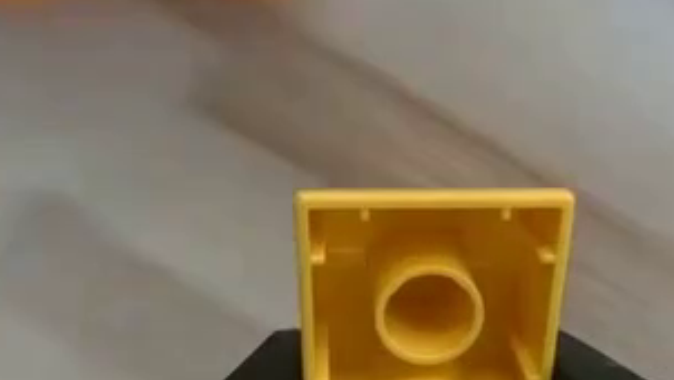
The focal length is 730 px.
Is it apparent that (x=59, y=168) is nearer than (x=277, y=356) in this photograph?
No

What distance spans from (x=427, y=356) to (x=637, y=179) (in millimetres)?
68

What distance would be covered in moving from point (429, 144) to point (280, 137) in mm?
28

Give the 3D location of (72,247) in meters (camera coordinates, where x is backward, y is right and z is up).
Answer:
(-0.149, -0.054, -0.012)

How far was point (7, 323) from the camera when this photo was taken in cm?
15.3

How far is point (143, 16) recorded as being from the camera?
139 mm

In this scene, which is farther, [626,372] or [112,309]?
[112,309]

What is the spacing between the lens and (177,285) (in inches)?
5.82

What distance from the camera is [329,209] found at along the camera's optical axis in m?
0.085

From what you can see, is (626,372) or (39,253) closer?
(626,372)

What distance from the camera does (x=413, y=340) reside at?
0.090 meters

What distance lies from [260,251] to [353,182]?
0.023m

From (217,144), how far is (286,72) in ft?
0.063

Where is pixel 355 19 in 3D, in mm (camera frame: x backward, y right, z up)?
(-135, 4, 31)

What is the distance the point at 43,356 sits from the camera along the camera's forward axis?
0.153 metres

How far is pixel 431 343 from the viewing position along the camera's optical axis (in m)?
0.091

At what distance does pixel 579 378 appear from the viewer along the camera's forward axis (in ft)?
0.274

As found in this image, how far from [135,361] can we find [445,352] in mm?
85

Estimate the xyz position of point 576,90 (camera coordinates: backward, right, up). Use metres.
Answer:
(-0.133, 0.044, 0.018)

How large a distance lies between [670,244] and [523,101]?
0.040m

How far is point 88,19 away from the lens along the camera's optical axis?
14.1cm
